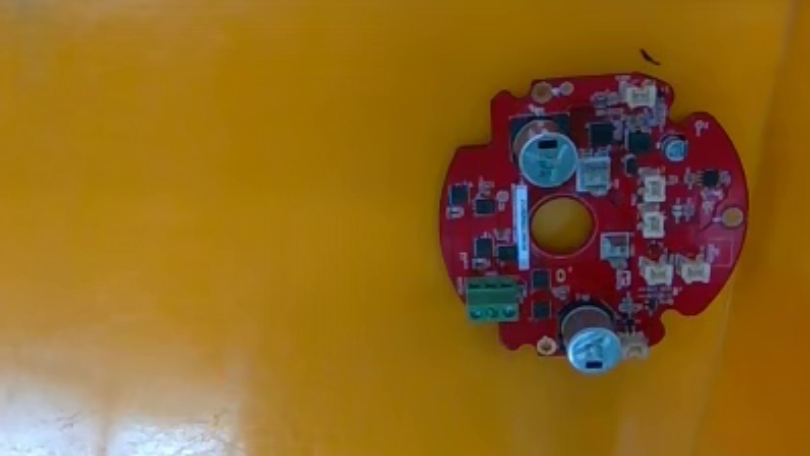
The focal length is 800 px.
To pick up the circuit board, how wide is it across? About 9 centimeters
